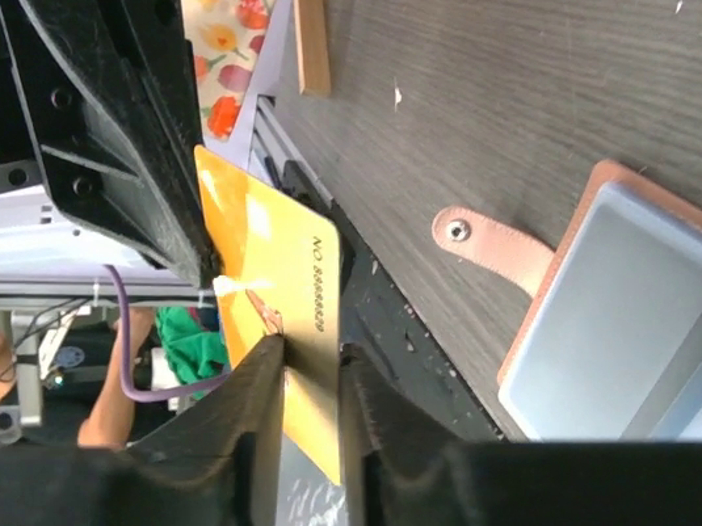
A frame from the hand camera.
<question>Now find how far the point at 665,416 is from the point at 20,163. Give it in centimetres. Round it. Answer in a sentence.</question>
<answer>Going straight from the point at 20,163 to the point at 665,416 covers 22 cm.</answer>
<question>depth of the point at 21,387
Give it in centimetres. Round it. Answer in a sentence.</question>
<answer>Measured from the camera, the point at 21,387 is 80 cm away.</answer>
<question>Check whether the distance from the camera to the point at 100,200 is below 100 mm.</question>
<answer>nope</answer>
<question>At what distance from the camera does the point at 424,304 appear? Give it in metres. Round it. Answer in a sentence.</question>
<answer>The estimated depth of the point at 424,304 from the camera is 0.32 m.</answer>
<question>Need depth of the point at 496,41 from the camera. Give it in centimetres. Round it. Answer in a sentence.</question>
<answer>The point at 496,41 has a depth from the camera of 27 cm.</answer>
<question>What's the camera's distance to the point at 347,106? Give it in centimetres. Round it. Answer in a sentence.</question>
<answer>The z-distance from the camera to the point at 347,106 is 44 cm.</answer>
